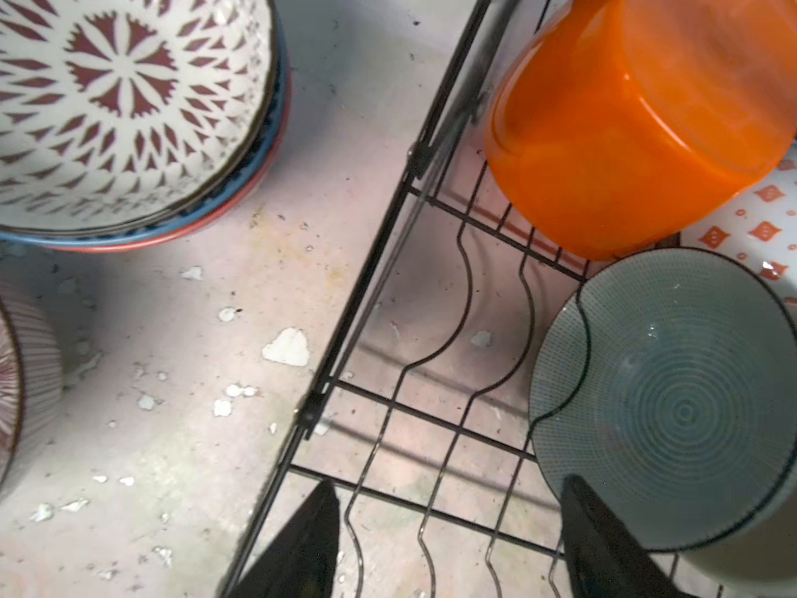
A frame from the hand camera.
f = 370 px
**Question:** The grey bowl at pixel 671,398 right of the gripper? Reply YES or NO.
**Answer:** YES

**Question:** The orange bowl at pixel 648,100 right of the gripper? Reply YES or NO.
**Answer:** YES

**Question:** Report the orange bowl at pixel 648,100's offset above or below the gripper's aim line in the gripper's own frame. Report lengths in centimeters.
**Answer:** 9 centimeters up

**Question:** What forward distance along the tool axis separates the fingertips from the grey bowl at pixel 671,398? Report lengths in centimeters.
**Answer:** ~5 centimeters

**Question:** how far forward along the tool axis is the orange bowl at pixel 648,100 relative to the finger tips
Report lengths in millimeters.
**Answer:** ~67 millimeters

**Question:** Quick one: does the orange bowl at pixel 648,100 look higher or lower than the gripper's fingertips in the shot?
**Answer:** higher

